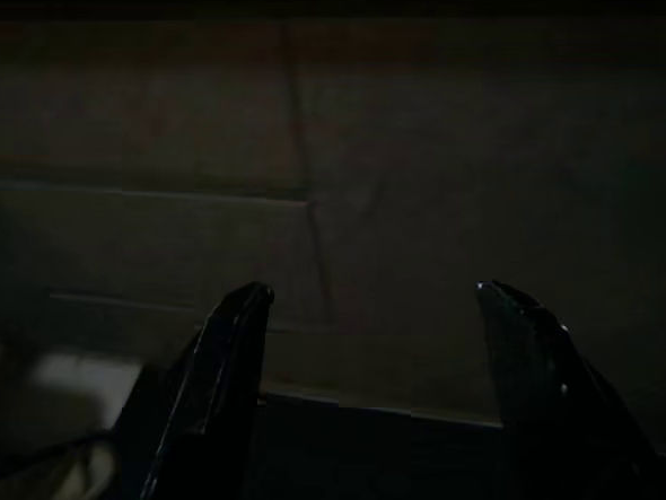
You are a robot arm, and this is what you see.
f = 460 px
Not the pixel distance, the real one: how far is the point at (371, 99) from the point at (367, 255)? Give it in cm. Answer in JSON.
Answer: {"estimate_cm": 18.4}
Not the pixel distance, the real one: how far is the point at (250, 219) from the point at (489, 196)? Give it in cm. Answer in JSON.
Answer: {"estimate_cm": 23.6}
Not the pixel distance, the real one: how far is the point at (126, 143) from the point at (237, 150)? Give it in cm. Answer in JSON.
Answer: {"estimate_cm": 10.9}
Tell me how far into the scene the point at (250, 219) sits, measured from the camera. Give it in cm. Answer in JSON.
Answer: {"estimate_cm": 47.6}
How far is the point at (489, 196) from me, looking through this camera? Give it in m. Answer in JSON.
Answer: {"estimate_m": 0.389}
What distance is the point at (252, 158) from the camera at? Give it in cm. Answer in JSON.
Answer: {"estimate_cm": 40.9}
